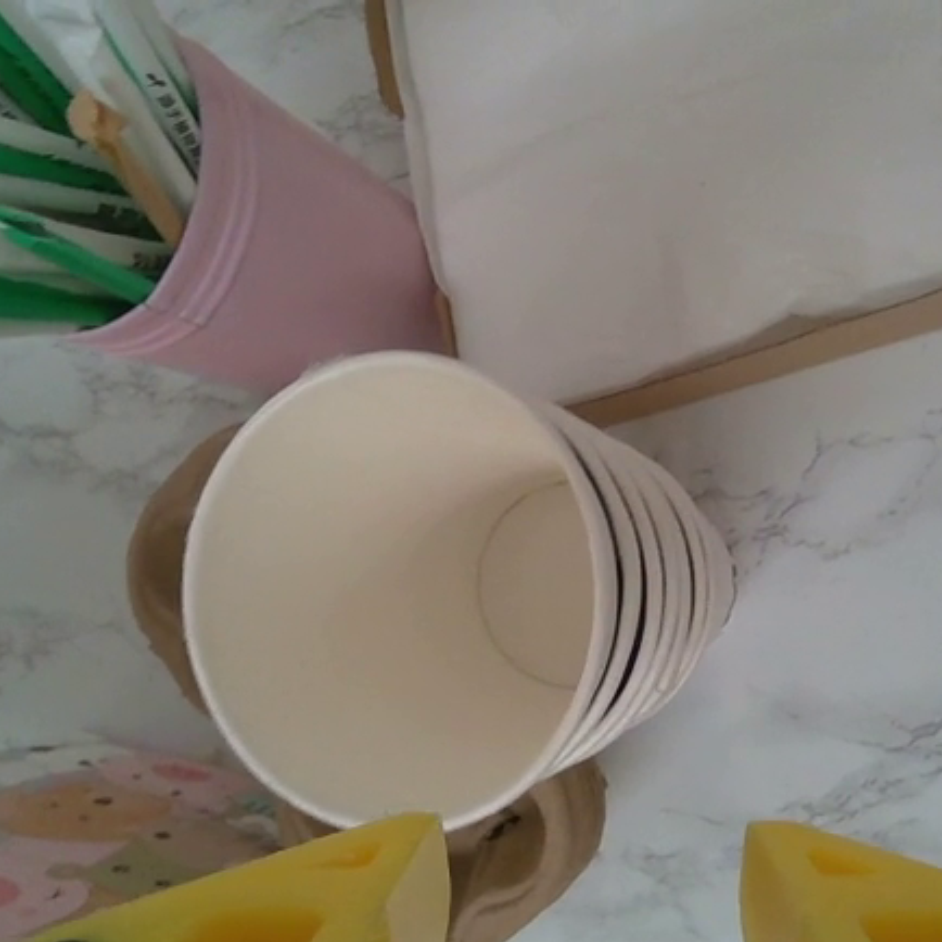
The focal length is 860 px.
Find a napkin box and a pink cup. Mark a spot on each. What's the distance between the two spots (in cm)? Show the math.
Napkin box: pixel (795, 346), depth: about 29.6 cm
Pink cup: pixel (298, 270), depth: about 28.3 cm
Offset across the image: about 16.9 cm
Depth offset = 29.6 - 28.3 = 1.3 cm
Distance = sqrt(offset across the image^2 + depth offset^2) = sqrt(16.9^2 + 1.3^2) = 16.9 cm
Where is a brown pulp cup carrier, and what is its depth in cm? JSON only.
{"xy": [515, 858], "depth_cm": 30.1}
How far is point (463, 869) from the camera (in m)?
0.313
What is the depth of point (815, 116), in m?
0.296
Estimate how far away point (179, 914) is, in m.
0.068
